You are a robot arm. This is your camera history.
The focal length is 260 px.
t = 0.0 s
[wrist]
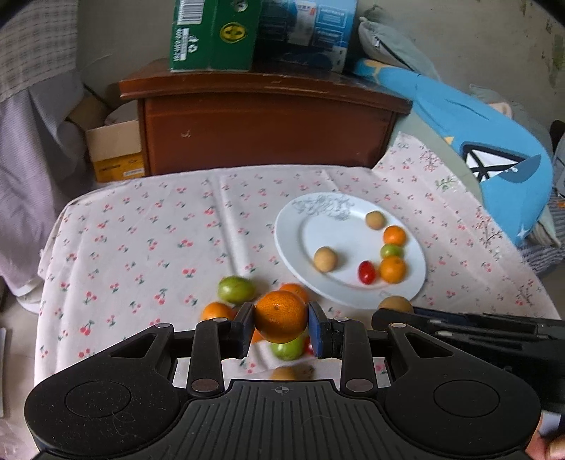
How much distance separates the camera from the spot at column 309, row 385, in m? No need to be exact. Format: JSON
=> {"estimate_m": 0.06}
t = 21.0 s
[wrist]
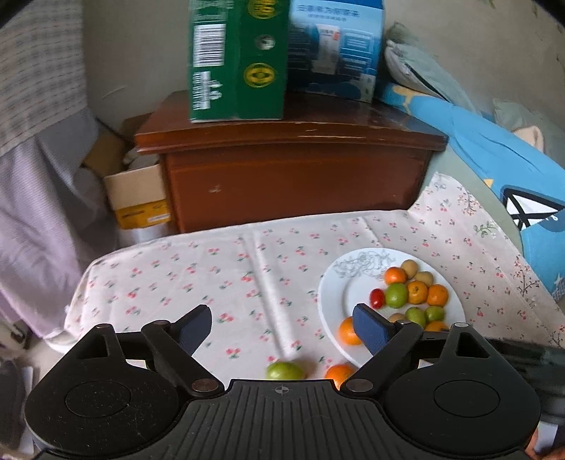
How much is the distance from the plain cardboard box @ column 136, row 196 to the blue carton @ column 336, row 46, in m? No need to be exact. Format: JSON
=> {"estimate_m": 0.51}
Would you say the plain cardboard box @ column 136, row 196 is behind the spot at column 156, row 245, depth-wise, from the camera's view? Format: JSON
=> {"estimate": true}
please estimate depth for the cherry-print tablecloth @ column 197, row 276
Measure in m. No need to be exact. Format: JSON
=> {"estimate_m": 0.33}
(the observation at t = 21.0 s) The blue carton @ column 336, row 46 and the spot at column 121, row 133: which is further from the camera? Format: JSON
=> {"estimate": "spot at column 121, row 133"}
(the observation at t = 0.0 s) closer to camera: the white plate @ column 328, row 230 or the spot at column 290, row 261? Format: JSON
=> {"estimate": "spot at column 290, row 261"}
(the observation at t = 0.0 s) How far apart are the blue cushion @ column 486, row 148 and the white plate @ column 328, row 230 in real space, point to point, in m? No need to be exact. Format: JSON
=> {"estimate_m": 0.28}
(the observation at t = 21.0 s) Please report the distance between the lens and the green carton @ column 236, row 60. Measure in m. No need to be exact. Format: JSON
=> {"estimate_m": 0.24}
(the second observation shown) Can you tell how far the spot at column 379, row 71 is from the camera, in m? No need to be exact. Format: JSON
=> {"estimate_m": 0.50}
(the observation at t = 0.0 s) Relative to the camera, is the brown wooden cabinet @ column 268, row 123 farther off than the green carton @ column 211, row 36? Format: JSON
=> {"estimate": true}
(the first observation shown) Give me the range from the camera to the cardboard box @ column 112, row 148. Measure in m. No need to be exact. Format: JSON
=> {"estimate_m": 0.42}
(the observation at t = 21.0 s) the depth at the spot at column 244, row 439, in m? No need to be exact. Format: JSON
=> {"estimate_m": 0.04}
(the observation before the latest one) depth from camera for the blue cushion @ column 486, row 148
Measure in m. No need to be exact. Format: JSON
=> {"estimate_m": 0.28}
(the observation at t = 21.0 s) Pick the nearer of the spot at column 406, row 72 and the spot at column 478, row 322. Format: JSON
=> {"estimate": "spot at column 478, row 322"}
